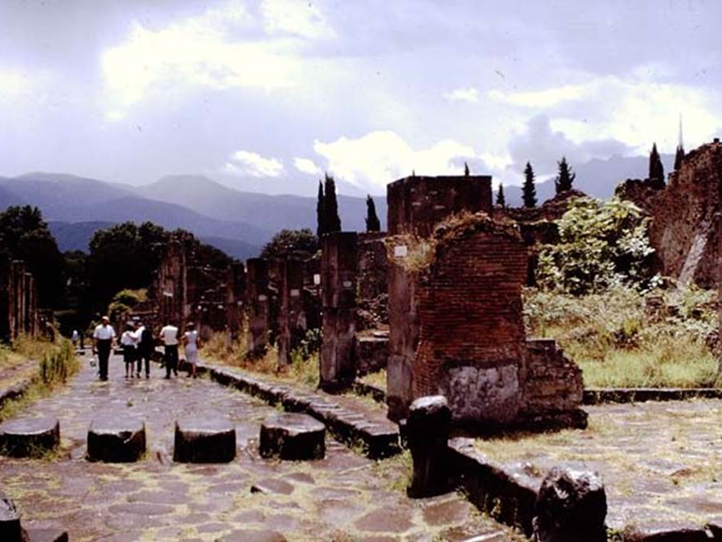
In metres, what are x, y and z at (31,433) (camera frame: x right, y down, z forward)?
(-3.64, 1.79, 9.26)

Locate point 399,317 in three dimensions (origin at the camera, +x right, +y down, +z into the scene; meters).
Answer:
(0.47, 0.56, 10.05)

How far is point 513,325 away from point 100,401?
8.30 m

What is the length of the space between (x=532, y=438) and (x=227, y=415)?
545cm

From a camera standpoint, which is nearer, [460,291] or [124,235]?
[460,291]

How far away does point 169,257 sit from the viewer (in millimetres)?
34182

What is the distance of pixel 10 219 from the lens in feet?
217

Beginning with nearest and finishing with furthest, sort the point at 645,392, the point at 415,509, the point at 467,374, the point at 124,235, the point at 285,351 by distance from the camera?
the point at 415,509
the point at 467,374
the point at 645,392
the point at 285,351
the point at 124,235

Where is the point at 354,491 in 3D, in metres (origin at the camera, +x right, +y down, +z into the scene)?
(-0.06, 2.05, 7.78)

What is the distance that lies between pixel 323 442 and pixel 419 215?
9.20ft

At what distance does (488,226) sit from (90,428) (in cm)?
494

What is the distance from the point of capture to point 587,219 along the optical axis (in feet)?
81.1

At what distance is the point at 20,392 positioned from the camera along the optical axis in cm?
1391

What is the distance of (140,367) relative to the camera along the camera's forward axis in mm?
20393

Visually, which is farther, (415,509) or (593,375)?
(593,375)

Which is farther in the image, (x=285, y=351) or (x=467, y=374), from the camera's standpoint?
(x=285, y=351)

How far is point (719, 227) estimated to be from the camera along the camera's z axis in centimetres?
1226

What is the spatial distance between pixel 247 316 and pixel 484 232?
1349 centimetres

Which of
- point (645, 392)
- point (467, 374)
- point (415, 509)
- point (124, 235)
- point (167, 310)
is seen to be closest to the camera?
point (415, 509)

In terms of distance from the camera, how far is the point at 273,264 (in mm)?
22070

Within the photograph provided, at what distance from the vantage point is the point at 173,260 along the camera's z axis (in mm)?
32743

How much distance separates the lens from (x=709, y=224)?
73.5ft

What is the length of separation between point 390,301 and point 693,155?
52.4 feet
